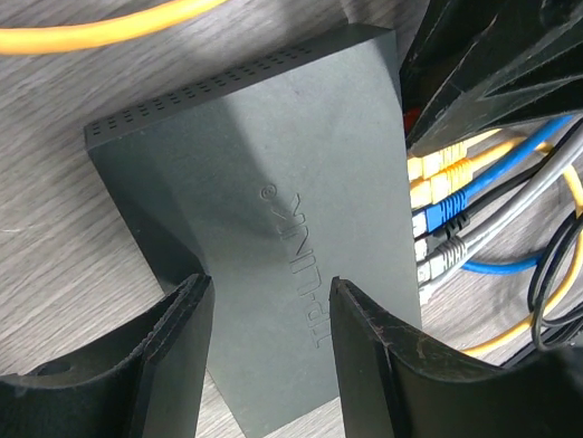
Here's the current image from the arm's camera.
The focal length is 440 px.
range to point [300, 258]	16.5 cm
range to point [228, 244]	14.9 cm
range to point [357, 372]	10.0 cm
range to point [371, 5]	16.3 cm
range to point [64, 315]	16.1 cm
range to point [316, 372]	19.9 cm
